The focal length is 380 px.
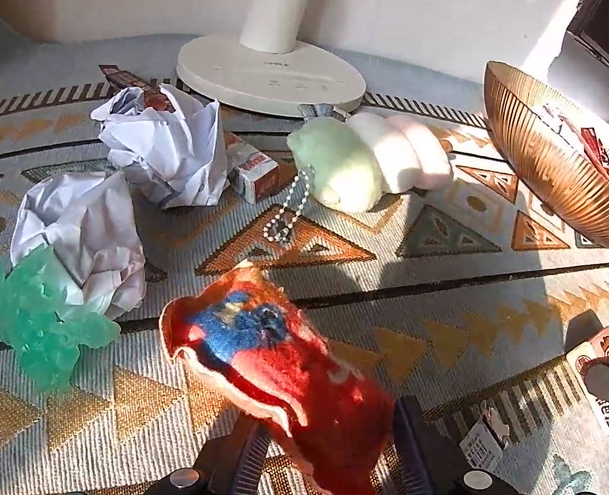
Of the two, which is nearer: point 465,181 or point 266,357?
point 266,357

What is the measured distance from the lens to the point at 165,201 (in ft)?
0.540

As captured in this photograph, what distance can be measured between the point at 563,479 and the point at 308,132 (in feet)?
0.672

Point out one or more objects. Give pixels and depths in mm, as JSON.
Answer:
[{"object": "patterned mat", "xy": [458, 290], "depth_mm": 187}, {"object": "crumpled paper ball", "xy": [83, 240], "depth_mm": 103}]

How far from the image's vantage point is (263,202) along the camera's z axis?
193 mm

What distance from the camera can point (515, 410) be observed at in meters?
0.145

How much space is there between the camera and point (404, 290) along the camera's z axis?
0.578 ft

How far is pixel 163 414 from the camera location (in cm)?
11.2

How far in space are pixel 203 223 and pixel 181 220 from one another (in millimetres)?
10

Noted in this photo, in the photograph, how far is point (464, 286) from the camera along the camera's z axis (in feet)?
0.625

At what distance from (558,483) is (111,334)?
195 mm

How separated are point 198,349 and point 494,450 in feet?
0.352

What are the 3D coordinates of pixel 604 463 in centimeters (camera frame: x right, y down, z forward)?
(16.1, 10.8, 13.3)

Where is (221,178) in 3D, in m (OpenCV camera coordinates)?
(-0.036, -0.030, 0.162)

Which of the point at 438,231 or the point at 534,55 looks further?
the point at 534,55

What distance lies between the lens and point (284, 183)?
0.207m

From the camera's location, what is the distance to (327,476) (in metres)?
0.090

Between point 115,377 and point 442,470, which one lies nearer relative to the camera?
point 442,470
